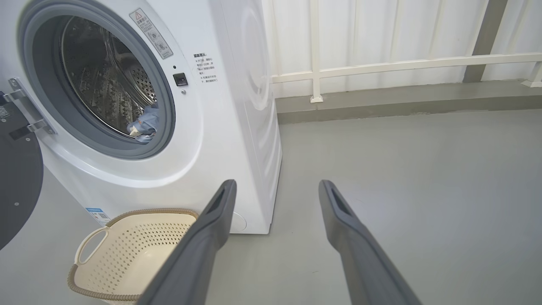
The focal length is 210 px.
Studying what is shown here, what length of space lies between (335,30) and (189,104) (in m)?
0.94

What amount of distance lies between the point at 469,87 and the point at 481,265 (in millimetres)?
1075

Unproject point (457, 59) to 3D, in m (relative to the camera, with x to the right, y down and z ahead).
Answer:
(0.936, -0.465, 0.997)

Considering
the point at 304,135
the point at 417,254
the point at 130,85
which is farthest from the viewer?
the point at 304,135

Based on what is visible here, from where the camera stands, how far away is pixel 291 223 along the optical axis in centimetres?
62.0

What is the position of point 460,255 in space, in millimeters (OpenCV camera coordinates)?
(442, 241, 459)

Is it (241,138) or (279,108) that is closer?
(241,138)

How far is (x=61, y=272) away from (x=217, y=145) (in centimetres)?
67.5

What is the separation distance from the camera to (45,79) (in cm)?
41.5

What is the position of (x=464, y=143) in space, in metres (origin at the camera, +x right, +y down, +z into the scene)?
(0.774, -0.032, 0.800)

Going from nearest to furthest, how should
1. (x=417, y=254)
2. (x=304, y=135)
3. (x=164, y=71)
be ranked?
(x=164, y=71) < (x=417, y=254) < (x=304, y=135)

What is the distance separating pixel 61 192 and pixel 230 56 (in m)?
1.18

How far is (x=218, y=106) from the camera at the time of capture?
0.37 m

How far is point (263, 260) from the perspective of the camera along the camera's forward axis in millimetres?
538

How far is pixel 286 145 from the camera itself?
1009 mm

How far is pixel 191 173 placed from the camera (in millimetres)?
473

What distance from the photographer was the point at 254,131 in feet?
1.56

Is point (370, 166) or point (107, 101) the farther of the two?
point (370, 166)

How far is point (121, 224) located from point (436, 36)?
4.858ft

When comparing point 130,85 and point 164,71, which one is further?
point 130,85

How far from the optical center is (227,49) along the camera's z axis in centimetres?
34.5

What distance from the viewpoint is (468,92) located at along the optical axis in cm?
103.2

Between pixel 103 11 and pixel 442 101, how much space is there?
1.34m
